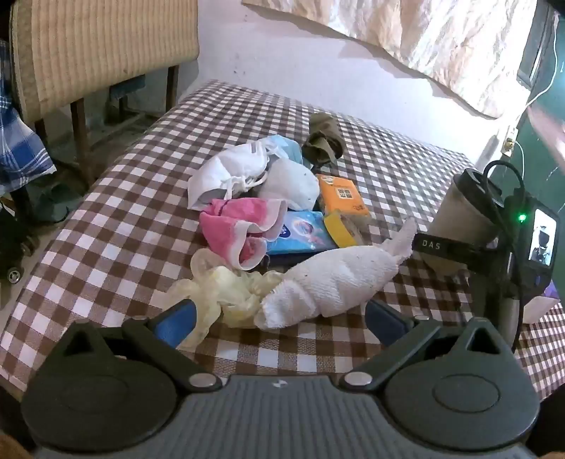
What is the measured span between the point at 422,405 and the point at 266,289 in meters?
0.136

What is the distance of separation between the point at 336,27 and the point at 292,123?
0.633m

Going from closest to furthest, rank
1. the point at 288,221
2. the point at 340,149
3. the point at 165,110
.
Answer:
the point at 288,221 < the point at 340,149 < the point at 165,110

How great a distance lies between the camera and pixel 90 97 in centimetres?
84.7

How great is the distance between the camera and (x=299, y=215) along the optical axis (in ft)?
0.777

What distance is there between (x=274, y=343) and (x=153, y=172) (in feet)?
0.705

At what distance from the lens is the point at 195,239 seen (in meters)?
0.215

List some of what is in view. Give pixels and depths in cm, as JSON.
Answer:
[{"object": "white towel roll", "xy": [332, 282], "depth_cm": 17.1}]

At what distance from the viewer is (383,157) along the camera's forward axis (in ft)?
1.414

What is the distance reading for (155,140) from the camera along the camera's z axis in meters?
0.294

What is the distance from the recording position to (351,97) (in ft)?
2.977

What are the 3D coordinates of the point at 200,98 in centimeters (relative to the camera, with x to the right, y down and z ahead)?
(-16.3, -26.9, 43.1)

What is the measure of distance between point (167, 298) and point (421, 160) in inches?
21.27

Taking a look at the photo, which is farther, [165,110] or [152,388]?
[165,110]

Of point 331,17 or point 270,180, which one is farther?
point 331,17

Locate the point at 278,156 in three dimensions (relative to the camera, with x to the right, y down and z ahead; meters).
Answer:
(-0.007, -0.092, 0.285)

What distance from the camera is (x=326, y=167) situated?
0.357 meters

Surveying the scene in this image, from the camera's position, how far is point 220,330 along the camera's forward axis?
0.166 m
